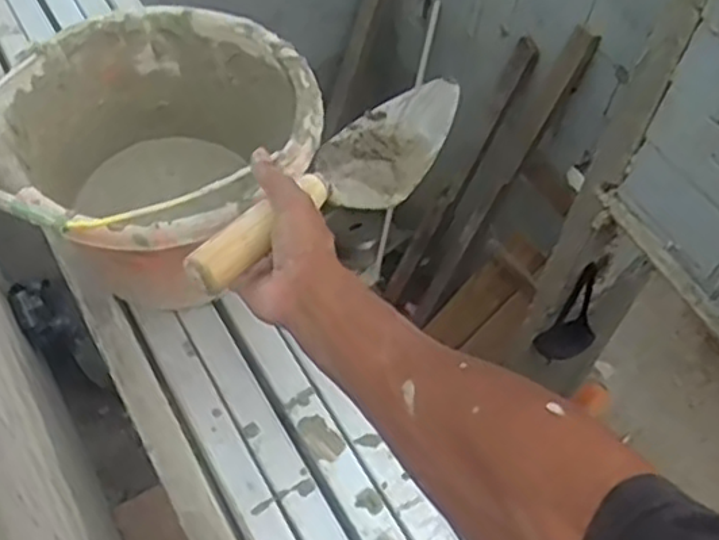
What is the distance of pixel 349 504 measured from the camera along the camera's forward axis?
71.3 centimetres

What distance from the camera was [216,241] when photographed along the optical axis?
0.548m

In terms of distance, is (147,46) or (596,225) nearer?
(147,46)

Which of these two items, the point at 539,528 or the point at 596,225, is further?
the point at 596,225

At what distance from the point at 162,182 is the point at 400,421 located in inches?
19.76

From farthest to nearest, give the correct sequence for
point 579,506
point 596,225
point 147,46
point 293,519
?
point 596,225, point 147,46, point 293,519, point 579,506

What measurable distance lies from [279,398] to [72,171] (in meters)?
0.315

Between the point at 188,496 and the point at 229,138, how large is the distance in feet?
1.270

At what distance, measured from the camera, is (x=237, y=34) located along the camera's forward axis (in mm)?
781

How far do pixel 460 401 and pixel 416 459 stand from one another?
0.040 meters

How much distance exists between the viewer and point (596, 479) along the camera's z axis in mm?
346

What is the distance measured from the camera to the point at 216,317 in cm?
81.2

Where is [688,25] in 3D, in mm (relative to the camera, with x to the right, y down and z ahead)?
(815, -608, 2044)

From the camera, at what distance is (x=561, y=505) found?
1.155ft

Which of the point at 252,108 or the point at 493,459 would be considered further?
the point at 252,108

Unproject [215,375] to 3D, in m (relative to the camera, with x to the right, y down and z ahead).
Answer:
(-0.141, 0.103, 0.778)

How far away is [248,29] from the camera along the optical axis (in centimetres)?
77.5

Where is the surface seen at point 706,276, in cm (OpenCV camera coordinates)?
(100.2, 2.0, 238.6)

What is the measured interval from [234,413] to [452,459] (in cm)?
39.9

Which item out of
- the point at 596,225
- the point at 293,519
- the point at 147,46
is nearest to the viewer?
the point at 293,519

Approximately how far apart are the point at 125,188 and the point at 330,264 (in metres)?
0.378

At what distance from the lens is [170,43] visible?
2.631 ft

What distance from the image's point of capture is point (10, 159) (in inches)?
25.95
